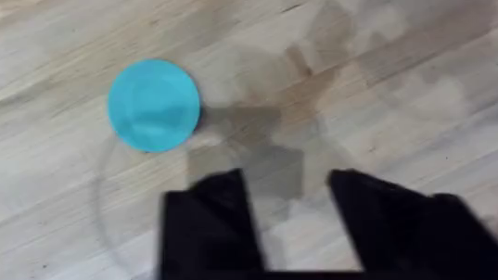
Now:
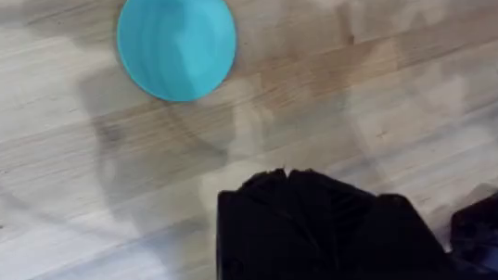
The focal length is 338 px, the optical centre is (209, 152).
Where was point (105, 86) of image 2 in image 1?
[106, 150]
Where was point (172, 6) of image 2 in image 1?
[145, 83]
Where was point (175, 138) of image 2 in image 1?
[166, 182]
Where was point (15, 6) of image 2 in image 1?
[42, 108]
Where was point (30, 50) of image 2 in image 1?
[53, 134]
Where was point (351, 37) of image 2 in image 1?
[309, 70]
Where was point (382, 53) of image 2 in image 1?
[346, 76]
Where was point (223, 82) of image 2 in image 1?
[196, 131]
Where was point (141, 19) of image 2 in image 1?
[123, 97]
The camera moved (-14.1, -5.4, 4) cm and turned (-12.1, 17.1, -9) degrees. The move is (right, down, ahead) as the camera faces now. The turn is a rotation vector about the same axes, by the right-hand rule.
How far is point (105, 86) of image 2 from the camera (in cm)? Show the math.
In image 1: (106, 150)
Lens distortion: small
Without the rotation = (106, 150) rotated by (12.1, -17.1, 9) degrees = (-17, 43)
Parallax in x = -17 − 105 = -122 px
Pixels from centre = -17 − 209 = -226 px
Depth = (focal length × move right − pixels from centre × move ahead) ÷ parallax = (338 × (-14.1) − (-226) × 4) ÷ (-122) = (-4765.8 − (-904)) ÷ (-122) = -3861.8 ÷ (-122) = 31.7 cm
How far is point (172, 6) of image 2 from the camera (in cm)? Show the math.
In image 1: (145, 83)
Lens distortion: small
Without the rotation = (145, 83) rotated by (12.1, -17.1, 9) degrees = (42, -29)
Parallax in x = 42 − 172 = -130 px
Pixels from centre = 42 − 209 = -167 px
Depth = (focal length × move right − pixels from centre × move ahead) ÷ parallax = (338 × (-14.1) − (-167) × 4) ÷ (-130) = (-4765.8 − (-668)) ÷ (-130) = -4097.8 ÷ (-130) = 31.5 cm
